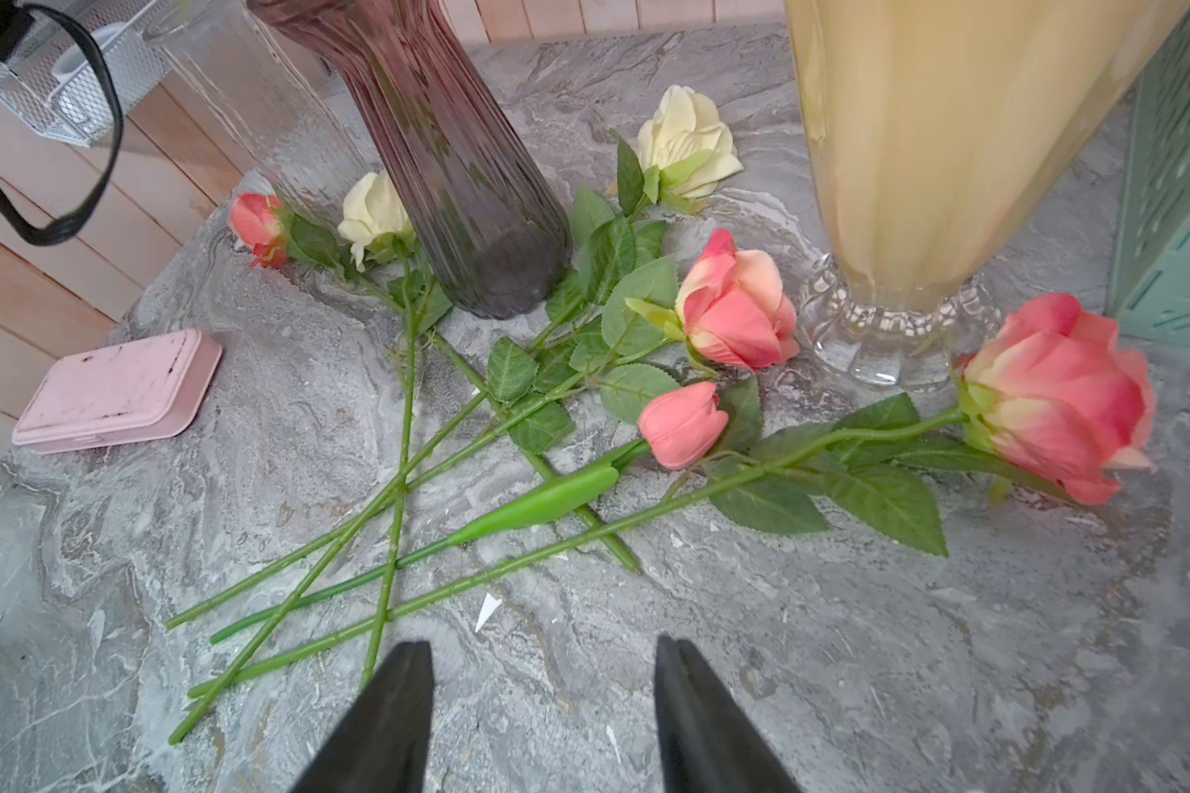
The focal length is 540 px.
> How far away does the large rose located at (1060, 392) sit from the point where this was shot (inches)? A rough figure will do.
8 inches
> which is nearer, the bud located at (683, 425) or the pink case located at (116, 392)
the bud
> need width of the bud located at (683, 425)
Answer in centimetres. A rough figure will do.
4 centimetres
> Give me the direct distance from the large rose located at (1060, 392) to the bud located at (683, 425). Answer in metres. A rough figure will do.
0.14 metres
